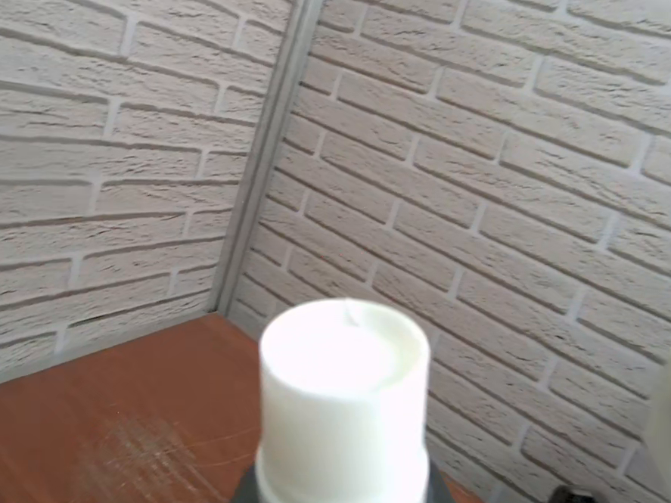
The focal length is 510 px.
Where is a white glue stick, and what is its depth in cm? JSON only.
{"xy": [342, 464], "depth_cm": 6.5}
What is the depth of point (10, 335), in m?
0.591
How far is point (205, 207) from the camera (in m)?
0.798
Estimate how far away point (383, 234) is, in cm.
75.6
